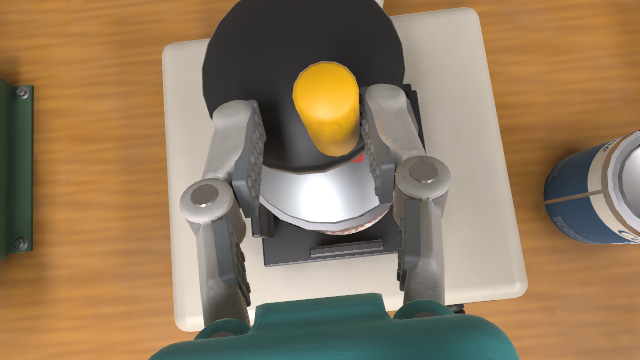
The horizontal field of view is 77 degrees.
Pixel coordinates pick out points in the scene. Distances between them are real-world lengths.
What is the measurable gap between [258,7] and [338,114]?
0.241 feet

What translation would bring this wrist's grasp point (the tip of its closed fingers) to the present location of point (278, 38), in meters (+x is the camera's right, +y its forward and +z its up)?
(-0.012, 0.023, 0.036)

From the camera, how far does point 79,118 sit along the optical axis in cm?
53.1

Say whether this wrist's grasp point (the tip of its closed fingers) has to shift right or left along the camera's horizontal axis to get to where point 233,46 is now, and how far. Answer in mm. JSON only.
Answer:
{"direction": "left", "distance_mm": 28}

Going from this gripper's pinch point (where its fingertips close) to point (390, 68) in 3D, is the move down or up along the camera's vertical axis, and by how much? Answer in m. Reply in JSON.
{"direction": "up", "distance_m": 0.024}

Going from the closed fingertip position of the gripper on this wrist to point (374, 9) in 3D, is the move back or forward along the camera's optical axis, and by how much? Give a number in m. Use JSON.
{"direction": "forward", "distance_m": 0.021}

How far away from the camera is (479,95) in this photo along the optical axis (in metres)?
0.400

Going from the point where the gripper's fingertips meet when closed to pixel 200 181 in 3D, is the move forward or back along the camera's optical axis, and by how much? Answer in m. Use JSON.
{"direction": "back", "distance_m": 0.020}

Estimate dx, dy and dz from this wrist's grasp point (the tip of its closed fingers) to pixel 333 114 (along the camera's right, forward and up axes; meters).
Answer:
(0.006, -0.025, 0.002)

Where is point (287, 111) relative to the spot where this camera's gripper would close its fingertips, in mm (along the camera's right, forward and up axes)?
(-9, 18, 10)

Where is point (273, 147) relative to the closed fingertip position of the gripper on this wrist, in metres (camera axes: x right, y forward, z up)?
(-0.013, 0.017, -0.002)

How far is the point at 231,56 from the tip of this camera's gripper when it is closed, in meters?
0.048

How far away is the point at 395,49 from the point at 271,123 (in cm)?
4.9

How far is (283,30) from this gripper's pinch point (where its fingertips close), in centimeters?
4.7

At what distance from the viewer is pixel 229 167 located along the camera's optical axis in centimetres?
10.3

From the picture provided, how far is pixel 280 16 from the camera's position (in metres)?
0.143

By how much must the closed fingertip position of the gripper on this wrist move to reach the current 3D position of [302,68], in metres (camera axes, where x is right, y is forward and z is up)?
(-0.004, 0.020, 0.025)

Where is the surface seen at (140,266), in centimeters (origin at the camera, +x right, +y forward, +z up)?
(-22.1, 49.8, -10.7)

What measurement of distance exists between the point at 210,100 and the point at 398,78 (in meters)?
0.065

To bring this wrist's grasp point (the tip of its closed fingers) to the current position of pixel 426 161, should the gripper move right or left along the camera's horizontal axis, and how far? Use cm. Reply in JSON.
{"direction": "right", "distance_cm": 2.8}
